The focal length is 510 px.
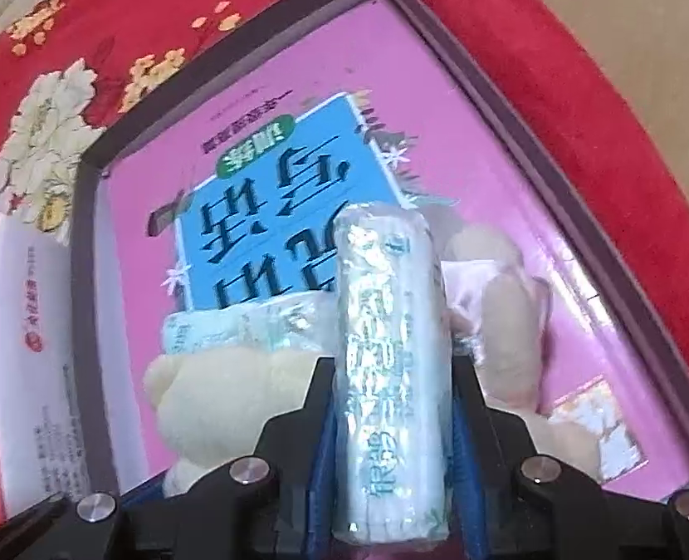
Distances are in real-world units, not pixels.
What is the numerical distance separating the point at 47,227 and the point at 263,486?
1.120ft

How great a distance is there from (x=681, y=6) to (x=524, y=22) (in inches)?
3.45

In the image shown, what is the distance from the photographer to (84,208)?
286mm

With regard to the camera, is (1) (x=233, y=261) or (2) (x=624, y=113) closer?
(2) (x=624, y=113)

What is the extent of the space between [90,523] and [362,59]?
24.3 cm

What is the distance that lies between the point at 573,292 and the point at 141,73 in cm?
35.7

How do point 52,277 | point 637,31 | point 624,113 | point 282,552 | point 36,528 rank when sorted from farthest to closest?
point 52,277, point 637,31, point 624,113, point 36,528, point 282,552

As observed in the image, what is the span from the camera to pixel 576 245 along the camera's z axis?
0.546 feet

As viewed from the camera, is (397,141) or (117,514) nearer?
(117,514)

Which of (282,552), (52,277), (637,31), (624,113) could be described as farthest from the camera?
(52,277)

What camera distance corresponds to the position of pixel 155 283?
0.261 meters

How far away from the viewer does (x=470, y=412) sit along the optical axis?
9.5 centimetres

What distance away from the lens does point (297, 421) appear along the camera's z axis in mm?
97

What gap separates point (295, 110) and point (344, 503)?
0.688 feet

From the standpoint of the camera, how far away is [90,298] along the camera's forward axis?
0.259 metres

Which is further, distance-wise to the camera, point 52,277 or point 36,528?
point 52,277

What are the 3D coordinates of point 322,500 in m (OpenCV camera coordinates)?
(-0.005, 0.039, 0.084)

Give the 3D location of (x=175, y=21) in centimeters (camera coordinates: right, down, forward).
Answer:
(-14.6, -21.1, 36.9)

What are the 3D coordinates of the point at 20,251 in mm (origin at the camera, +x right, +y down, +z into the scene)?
(-175, -12, 234)

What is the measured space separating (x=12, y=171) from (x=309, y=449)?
476 mm

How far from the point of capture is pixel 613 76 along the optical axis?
19.0cm

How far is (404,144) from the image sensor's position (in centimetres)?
21.8

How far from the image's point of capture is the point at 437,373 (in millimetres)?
105
